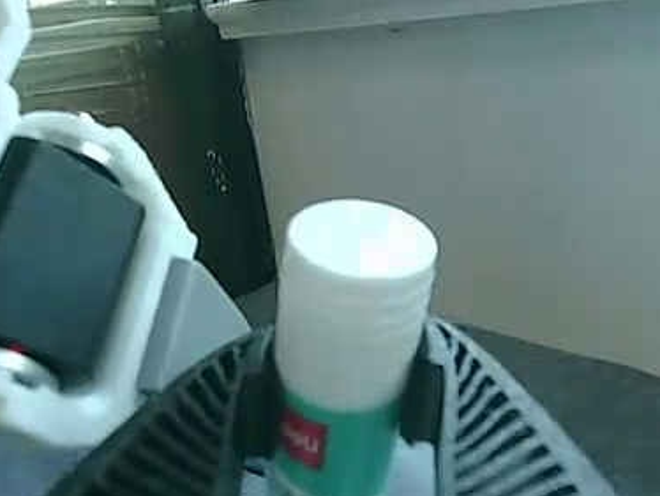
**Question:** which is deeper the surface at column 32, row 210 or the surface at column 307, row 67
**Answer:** The surface at column 307, row 67.

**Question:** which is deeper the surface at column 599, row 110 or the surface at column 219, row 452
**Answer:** The surface at column 599, row 110.

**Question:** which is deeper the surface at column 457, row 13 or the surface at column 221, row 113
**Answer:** The surface at column 221, row 113.

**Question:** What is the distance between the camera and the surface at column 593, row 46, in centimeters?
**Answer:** Around 44.3 cm.

